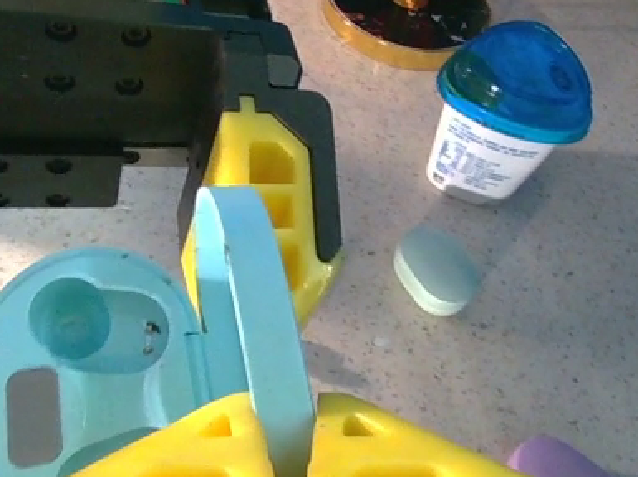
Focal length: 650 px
the blue lid at <516, 80> - width: 0.094 metres
the pale blue oval case at <95, 353> to the blue lid at <516, 80> dist: 0.365 metres
viewer distance to the blue lid at <516, 80>: 0.411 metres
range to the pale blue oval case: 0.108 metres
